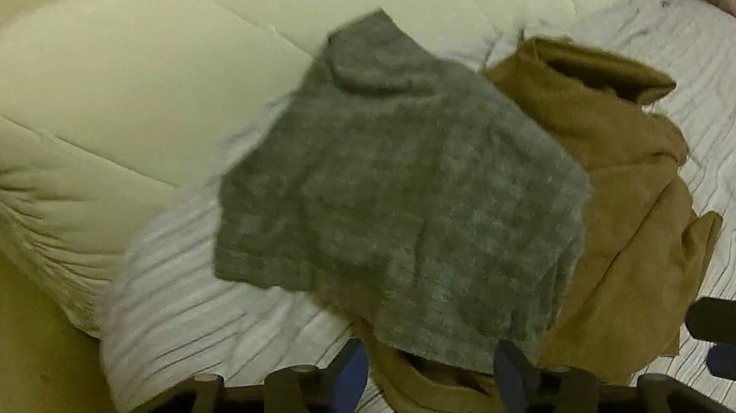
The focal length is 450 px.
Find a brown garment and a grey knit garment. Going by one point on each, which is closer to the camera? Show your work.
Brown garment: at (647, 251), depth ≈ 33.5 cm
Grey knit garment: at (402, 192), depth ≈ 28.5 cm
Depths: 28.5 < 33.5
Closer: grey knit garment
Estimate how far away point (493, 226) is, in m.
0.254
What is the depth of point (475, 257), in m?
0.255
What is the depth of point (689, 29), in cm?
83.0
